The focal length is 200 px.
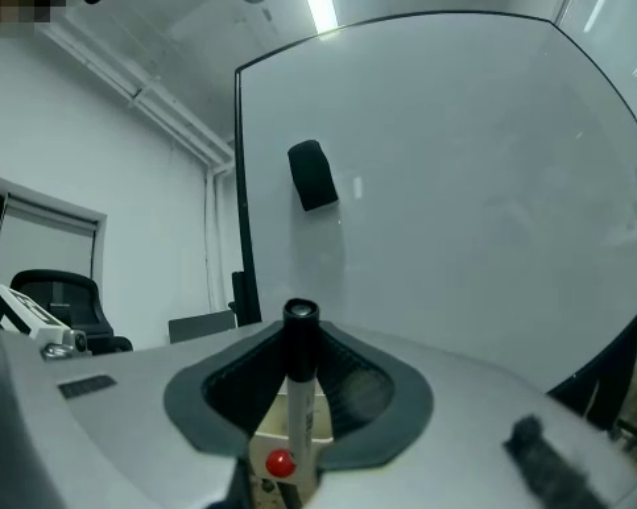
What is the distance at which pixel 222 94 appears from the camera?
1905 mm

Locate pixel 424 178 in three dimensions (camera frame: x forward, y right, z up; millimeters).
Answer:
(263, 157, 107)

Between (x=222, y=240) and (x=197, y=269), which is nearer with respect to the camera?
(x=197, y=269)

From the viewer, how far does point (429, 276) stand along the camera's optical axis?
0.824ft

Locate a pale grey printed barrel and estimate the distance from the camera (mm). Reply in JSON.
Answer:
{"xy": [298, 401], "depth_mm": 112}

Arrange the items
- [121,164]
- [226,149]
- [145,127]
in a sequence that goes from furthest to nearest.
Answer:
[226,149] → [145,127] → [121,164]

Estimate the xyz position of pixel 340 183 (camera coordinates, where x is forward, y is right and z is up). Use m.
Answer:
(0.291, 0.035, 0.107)

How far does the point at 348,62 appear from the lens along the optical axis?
312 mm

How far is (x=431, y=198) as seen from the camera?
259 mm

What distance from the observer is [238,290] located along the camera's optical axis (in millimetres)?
305

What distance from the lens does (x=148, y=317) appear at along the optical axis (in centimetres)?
123.3

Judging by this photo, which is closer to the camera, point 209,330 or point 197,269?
point 209,330

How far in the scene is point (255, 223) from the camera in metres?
0.318

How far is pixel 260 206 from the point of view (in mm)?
319

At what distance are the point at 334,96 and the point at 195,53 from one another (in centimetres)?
250.4

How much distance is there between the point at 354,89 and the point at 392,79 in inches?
3.11

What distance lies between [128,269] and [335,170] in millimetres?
1685

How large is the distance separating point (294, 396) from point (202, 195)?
8.392 ft
